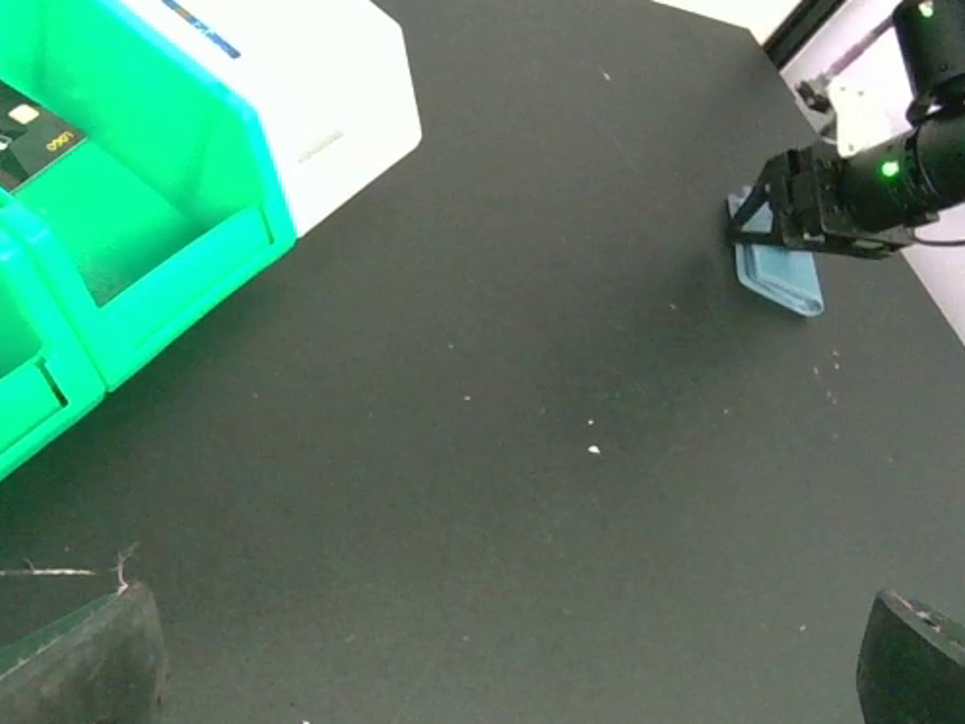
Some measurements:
To point right at the black card seen at column 4, row 131, the image-frame shift for the gripper is up.
Relative to the end effector, the black card seen at column 4, row 131 falls on the left.
The camera sees the black card seen at column 4, row 131 at a depth of 34.7 cm.
